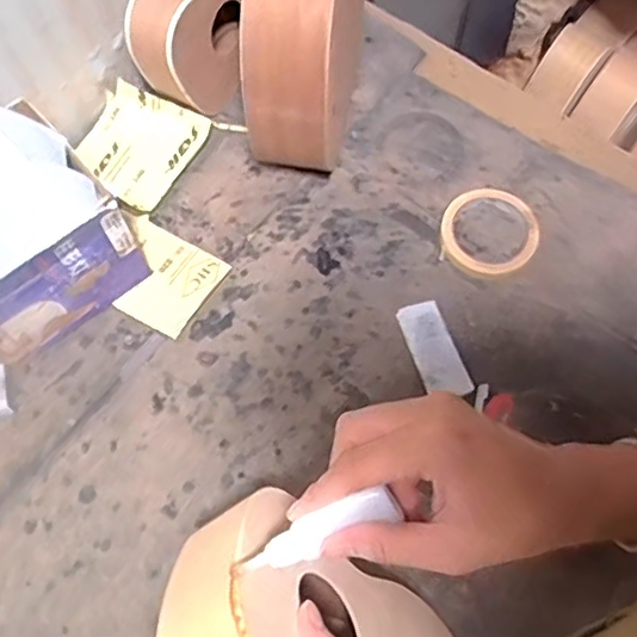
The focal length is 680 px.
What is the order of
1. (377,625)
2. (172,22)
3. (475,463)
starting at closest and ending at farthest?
(475,463) < (377,625) < (172,22)

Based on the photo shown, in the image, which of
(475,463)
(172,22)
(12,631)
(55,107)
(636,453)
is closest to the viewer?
(475,463)

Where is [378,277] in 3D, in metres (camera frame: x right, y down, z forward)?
(0.062, -0.042, 0.696)

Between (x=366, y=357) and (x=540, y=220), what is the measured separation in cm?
23.7

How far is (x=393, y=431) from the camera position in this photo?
0.34 meters

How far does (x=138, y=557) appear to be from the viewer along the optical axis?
0.60 metres

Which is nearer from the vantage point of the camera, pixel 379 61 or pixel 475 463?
pixel 475 463

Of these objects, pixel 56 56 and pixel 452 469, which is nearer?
pixel 452 469

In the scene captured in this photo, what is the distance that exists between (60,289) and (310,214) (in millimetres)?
269

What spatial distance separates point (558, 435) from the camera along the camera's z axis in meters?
0.51

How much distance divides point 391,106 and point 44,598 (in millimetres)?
610

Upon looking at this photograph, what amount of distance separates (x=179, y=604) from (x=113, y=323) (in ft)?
1.18

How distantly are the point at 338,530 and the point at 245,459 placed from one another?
295mm

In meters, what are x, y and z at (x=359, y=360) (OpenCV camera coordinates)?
(0.041, 0.042, 0.667)

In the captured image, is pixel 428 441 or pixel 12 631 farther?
pixel 12 631

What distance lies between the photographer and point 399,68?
31.14 inches

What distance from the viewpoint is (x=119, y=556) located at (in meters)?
0.60

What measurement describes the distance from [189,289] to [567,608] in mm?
451

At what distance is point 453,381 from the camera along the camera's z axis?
65.3cm

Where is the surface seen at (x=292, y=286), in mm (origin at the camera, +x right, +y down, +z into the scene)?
(-26, -32, 695)

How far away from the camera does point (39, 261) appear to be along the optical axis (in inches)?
22.18

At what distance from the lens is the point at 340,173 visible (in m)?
0.74

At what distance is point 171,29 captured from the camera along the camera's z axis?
658 millimetres
